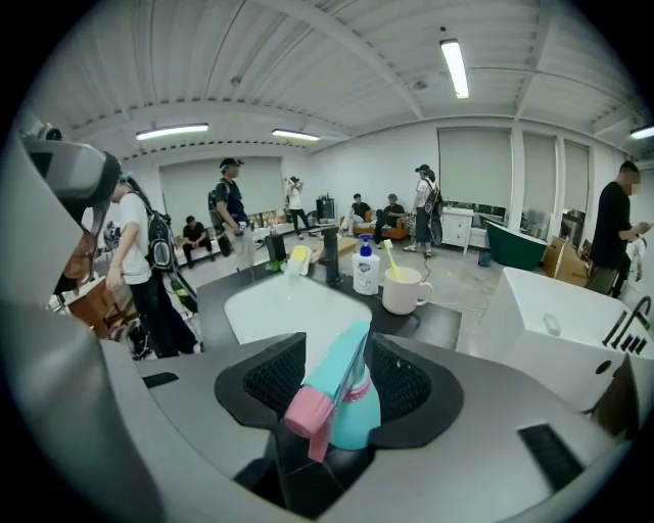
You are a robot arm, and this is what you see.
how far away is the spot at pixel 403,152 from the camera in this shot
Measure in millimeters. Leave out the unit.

2947

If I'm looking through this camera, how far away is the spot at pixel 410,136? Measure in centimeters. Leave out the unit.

271.0

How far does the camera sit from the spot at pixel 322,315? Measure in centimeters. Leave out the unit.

37.4

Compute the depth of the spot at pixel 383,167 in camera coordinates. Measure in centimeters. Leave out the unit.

333.1

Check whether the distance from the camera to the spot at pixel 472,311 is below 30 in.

no

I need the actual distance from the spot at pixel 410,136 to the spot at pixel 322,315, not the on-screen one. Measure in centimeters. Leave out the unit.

412.5

